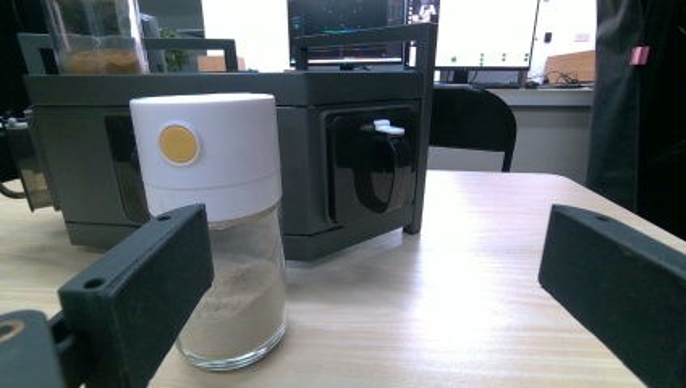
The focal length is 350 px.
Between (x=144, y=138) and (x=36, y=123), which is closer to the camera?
(x=144, y=138)

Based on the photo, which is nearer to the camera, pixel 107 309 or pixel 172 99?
pixel 107 309

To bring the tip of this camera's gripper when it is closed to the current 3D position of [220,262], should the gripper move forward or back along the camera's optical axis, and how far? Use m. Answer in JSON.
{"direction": "forward", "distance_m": 0.034}

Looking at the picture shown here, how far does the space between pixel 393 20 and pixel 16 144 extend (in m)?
1.830

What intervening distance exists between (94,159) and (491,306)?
28.4cm

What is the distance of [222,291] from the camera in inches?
5.91

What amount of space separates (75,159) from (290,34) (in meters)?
1.828

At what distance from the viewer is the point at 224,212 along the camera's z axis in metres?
0.137

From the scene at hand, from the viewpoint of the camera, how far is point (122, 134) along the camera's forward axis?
0.784 feet

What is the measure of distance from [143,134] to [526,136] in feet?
5.558

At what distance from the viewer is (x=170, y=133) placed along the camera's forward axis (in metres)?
0.126

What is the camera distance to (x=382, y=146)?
22.5 cm

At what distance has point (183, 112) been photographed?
0.124 m

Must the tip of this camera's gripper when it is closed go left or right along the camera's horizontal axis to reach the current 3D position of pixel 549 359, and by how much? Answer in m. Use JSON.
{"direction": "right", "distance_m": 0.090}

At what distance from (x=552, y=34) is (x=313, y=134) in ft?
15.944

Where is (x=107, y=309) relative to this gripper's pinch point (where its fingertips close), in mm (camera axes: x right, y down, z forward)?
(-46, 12, -56)

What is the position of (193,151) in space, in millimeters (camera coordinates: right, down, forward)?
(-55, -16, 129)

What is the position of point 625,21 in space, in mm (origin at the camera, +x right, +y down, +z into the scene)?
(914, -557, 1131)

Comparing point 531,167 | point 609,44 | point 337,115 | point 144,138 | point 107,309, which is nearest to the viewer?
point 107,309

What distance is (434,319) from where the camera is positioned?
195 millimetres

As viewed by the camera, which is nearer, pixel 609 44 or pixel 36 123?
pixel 36 123

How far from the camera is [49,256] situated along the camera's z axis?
0.937 feet

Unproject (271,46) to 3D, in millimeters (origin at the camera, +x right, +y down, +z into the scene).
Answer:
(-753, -1560, 3705)

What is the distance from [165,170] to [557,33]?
4937 millimetres

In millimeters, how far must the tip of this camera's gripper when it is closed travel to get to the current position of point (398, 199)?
121

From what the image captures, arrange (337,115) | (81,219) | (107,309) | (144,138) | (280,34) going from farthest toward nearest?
(280,34) > (81,219) > (337,115) > (144,138) > (107,309)

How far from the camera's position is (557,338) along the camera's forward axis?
179 millimetres
